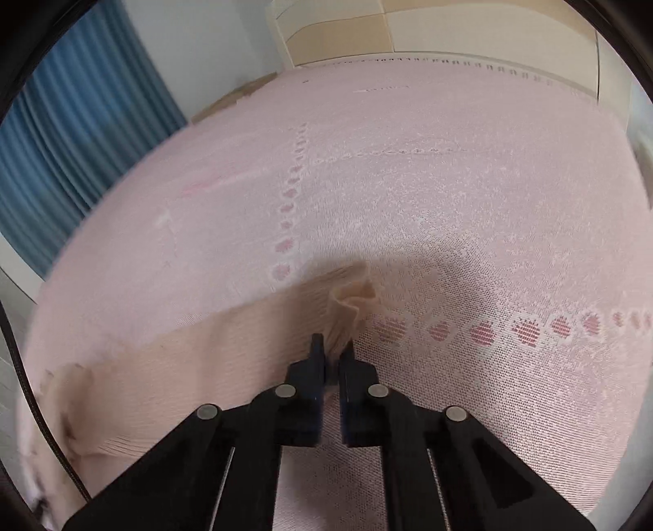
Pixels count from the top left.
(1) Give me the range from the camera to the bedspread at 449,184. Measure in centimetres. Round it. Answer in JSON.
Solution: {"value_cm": 18}
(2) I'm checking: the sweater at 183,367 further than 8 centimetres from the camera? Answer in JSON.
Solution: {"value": true}
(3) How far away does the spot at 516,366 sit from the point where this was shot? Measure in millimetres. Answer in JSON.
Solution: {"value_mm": 91}
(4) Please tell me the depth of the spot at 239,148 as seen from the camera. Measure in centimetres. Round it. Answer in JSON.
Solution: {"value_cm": 37}
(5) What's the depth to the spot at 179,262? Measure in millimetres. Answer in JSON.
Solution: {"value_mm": 220}
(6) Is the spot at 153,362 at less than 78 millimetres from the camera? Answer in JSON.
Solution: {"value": false}
